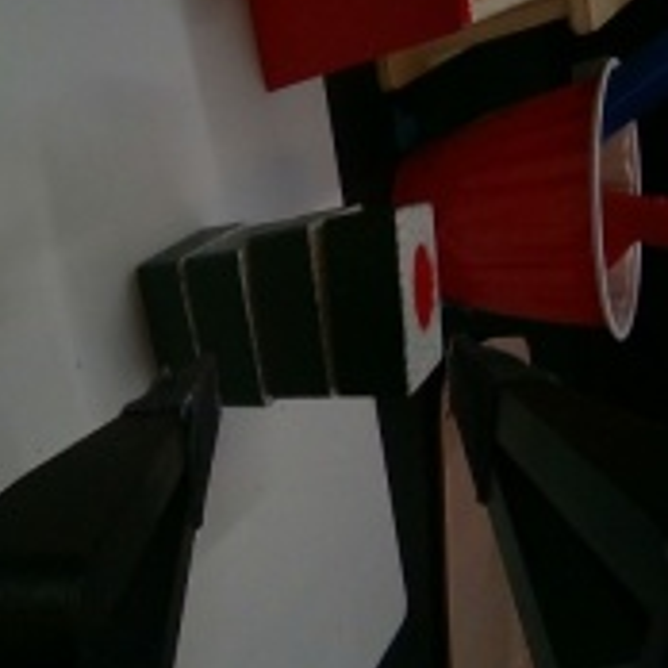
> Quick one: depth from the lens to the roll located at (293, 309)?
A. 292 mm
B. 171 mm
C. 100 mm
B. 171 mm
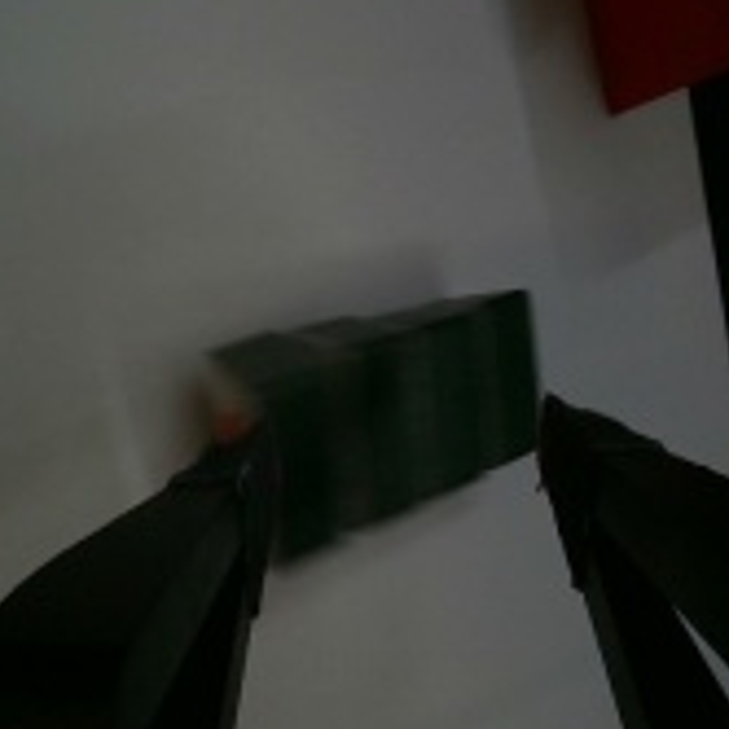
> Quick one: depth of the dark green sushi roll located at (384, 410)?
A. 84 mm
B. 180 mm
B. 180 mm
